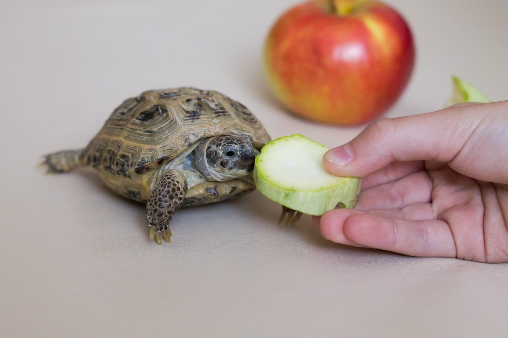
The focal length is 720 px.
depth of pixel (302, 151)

~31.4 centimetres

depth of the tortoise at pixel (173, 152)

~32.6 centimetres

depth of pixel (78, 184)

~38.0 centimetres

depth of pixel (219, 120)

~33.9 centimetres

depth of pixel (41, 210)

~35.0 centimetres

